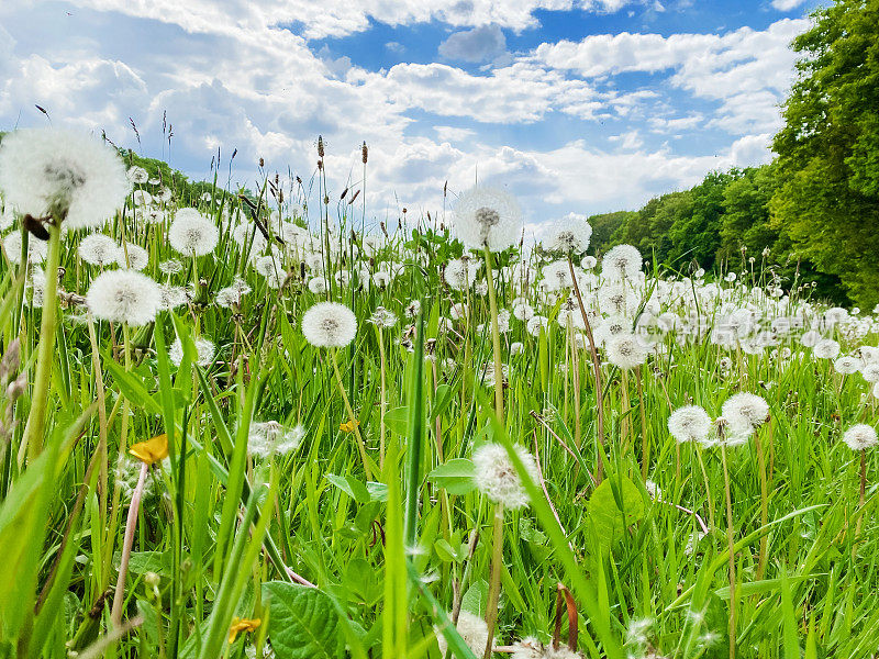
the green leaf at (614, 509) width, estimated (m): 0.038
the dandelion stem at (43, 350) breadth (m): 0.005
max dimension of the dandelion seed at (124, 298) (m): 0.044
